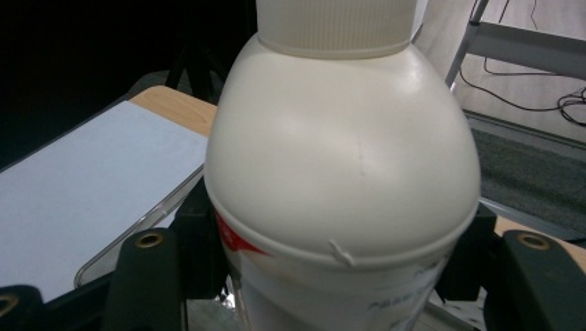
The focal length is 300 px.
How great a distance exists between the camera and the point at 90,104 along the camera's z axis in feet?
3.526

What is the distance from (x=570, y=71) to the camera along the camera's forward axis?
4.036 ft

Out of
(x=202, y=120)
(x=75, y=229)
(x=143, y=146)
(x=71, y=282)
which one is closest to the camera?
(x=71, y=282)

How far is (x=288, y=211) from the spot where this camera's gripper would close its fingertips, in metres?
0.058

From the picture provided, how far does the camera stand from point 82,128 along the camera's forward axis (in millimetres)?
405

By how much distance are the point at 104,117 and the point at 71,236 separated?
0.193m

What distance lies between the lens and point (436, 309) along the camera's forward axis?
0.807ft

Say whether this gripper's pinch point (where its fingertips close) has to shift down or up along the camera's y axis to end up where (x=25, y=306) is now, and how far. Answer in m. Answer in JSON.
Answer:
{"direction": "down", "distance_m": 0.020}

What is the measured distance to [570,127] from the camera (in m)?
1.374

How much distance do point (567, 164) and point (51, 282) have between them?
1.651 meters

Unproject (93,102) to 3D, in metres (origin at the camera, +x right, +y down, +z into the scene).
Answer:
(-0.724, -0.227, 1.084)

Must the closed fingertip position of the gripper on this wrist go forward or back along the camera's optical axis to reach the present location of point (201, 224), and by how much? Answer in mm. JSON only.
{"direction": "back", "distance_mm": 39}

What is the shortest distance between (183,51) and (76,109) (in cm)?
52.5

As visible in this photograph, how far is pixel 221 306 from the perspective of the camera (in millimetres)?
248

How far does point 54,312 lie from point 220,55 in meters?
1.556

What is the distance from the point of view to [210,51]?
142.3 cm

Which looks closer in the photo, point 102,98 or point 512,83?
point 102,98

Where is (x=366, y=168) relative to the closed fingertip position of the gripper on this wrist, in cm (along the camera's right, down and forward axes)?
(0.5, -0.6, -5.8)

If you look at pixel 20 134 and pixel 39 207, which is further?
pixel 20 134

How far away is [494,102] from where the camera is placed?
59.24 inches

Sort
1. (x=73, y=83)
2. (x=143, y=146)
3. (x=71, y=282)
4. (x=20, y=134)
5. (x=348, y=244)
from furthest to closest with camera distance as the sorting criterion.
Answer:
1. (x=73, y=83)
2. (x=20, y=134)
3. (x=143, y=146)
4. (x=71, y=282)
5. (x=348, y=244)

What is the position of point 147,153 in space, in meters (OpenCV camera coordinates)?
(-0.181, -0.014, 0.373)

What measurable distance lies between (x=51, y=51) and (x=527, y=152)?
1.805 meters

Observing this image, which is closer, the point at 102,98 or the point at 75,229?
the point at 75,229

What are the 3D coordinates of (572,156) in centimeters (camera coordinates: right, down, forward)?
(117.8, -3.6, 125.4)

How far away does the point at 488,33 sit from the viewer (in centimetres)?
125.5

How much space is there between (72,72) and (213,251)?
1207 millimetres
